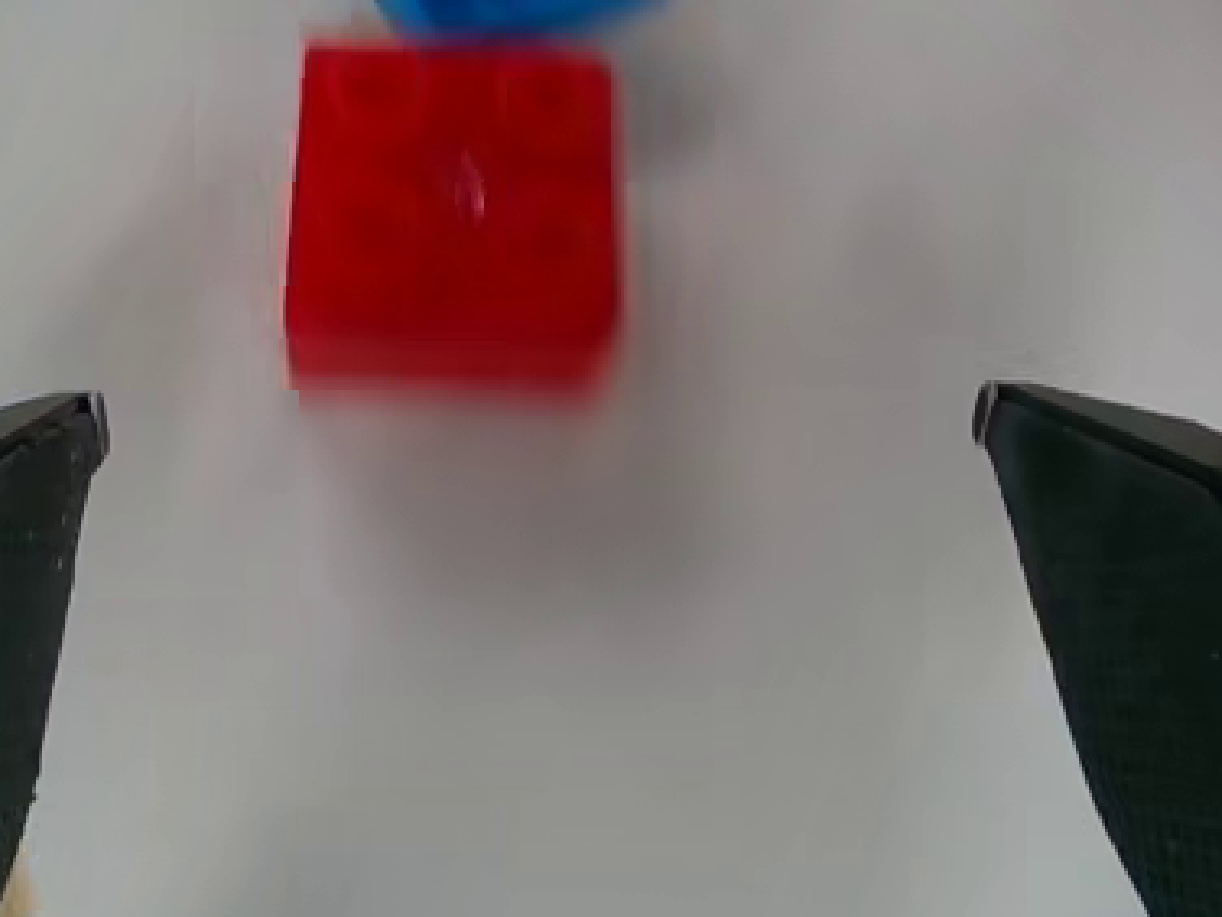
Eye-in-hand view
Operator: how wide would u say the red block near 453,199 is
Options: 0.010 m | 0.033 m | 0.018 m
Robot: 0.033 m
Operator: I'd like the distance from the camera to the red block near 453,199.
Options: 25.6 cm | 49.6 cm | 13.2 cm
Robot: 13.2 cm
